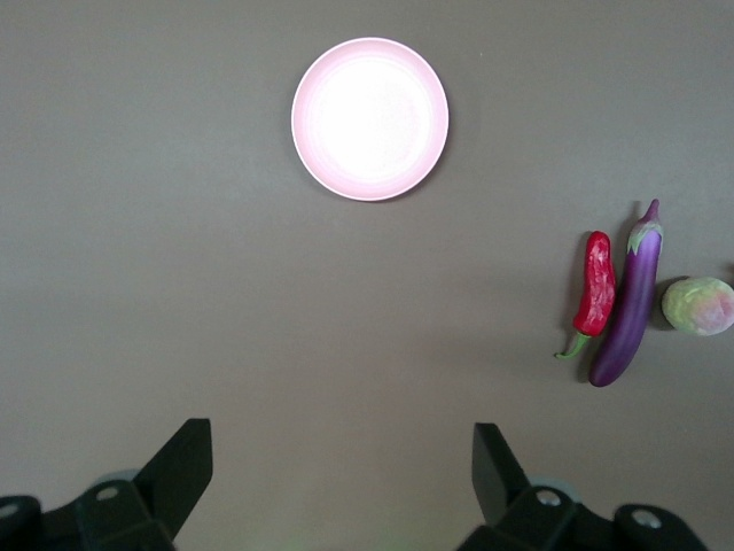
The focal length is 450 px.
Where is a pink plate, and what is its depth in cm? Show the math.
Location: (371, 108)
Edge pixels: (369, 38), (369, 200)
Span in the image = 200 - 38 = 162 px
Actual span ≈ 19.7 cm
Depth = focal length * actual span / span in the image = 450 * 19.7 / 162 = 54.7 cm
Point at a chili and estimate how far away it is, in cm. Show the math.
Location: (600, 281)
Edge pixels: (578, 351), (609, 239)
Span in the image = sqrt((609 - 578)^2 + (351 - 239)^2) = 116 px
Actual span ≈ 15.4 cm
Depth = focal length * actual span / span in the image = 450 * 15.4 / 116 = 59.7 cm
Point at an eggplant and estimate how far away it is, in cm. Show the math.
Location: (635, 297)
Edge pixels: (608, 383), (658, 213)
Span in the image = sqrt((658 - 608)^2 + (383 - 213)^2) = 177 px
Actual span ≈ 22.9 cm
Depth = focal length * actual span / span in the image = 450 * 22.9 / 177 = 58.2 cm
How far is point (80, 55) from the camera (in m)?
0.590
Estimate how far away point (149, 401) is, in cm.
65.5
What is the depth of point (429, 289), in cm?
60.8
